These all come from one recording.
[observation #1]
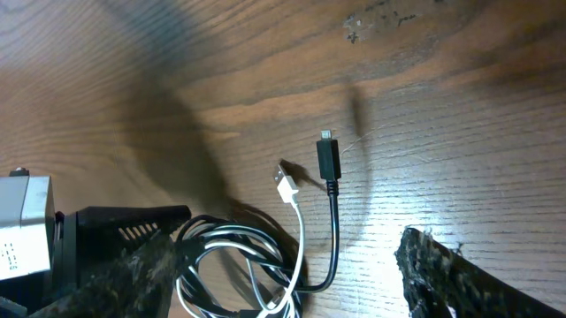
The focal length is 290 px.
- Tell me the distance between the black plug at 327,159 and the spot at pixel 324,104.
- Roughly 4.9 cm.
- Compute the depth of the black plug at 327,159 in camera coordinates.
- Roughly 14.6 cm.
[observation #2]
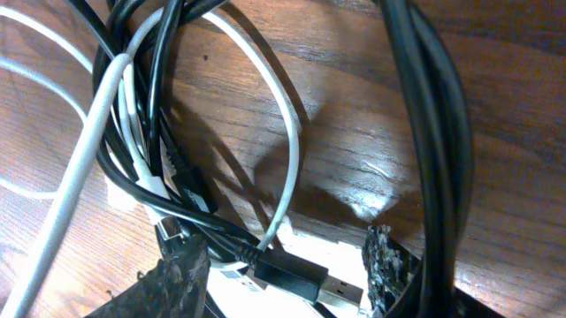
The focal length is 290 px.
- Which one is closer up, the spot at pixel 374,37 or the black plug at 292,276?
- The spot at pixel 374,37.
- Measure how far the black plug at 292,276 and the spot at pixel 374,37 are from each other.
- Roughly 7.7 cm.
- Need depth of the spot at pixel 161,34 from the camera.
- Roughly 9.3 cm.
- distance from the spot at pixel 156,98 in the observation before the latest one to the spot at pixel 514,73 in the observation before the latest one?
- Roughly 26.0 cm.
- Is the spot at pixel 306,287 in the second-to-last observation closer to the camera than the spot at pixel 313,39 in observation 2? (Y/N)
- N.
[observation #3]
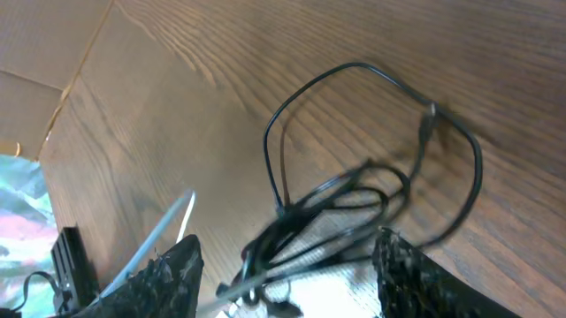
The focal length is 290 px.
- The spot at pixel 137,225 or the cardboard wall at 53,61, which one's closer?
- The spot at pixel 137,225.
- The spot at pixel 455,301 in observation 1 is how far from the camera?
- Roughly 6.0 cm.
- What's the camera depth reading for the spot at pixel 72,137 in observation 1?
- Roughly 37.5 cm.
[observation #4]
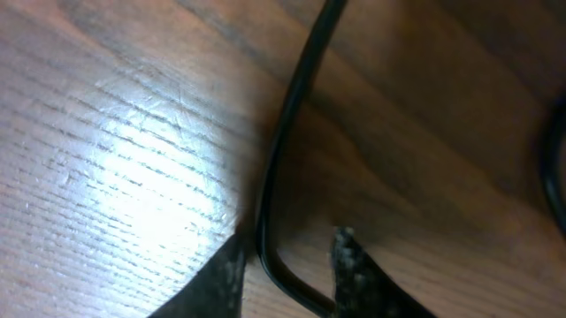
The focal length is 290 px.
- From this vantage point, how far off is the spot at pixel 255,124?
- Roughly 8.2 cm.
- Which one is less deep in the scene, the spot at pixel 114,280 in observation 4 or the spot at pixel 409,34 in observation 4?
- The spot at pixel 409,34 in observation 4.
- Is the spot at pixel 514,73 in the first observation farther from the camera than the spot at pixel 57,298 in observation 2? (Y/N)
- N.
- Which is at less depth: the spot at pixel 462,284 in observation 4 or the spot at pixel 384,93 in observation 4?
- The spot at pixel 384,93 in observation 4.
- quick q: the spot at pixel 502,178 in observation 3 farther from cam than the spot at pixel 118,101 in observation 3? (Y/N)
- N.
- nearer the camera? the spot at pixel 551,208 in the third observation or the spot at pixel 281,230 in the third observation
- The spot at pixel 551,208 in the third observation.
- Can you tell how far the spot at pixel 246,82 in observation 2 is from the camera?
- Roughly 9.4 cm.
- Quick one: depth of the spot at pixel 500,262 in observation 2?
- Roughly 8.0 cm.
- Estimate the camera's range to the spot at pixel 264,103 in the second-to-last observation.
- Roughly 33.6 cm.
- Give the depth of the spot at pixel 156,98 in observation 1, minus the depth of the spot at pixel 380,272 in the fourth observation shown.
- 19.4 cm.
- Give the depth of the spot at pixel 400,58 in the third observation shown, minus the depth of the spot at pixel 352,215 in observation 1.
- 6.4 cm.
